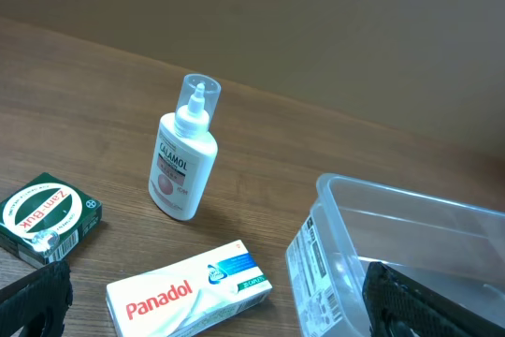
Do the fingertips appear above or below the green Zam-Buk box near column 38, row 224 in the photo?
Below.
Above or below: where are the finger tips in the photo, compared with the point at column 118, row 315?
Above.
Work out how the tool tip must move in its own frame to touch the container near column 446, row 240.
221 mm right, 120 mm down, 163 mm forward.
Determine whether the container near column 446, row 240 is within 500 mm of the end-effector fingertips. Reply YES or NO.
YES.
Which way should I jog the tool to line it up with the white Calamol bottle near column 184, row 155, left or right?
Left.
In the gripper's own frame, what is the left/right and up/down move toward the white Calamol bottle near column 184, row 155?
30 mm left, 30 mm down.
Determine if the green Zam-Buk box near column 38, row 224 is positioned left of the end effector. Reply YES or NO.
YES.
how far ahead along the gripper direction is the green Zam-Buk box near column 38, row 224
117 mm.
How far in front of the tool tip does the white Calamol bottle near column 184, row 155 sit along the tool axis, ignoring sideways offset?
161 mm.
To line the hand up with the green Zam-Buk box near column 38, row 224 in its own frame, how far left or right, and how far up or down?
139 mm left, 67 mm down.
